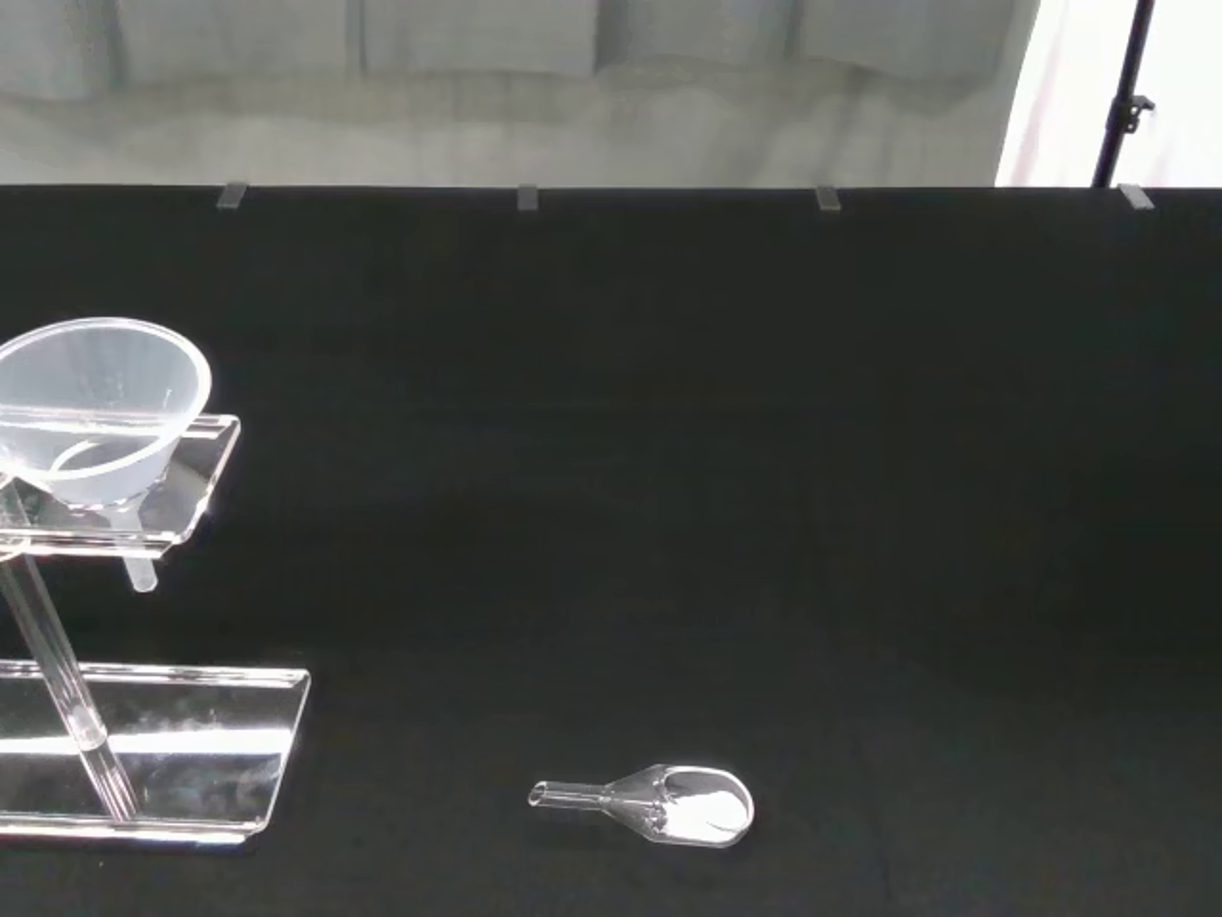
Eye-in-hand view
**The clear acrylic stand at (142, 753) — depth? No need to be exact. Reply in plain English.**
58 cm or so.

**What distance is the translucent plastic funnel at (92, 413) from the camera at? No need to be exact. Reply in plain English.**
48 cm or so.

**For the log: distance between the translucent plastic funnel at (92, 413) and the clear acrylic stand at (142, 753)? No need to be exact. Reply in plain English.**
Just about 19 cm.

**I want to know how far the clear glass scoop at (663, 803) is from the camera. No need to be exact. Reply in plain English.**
The clear glass scoop at (663, 803) sits about 57 cm away.

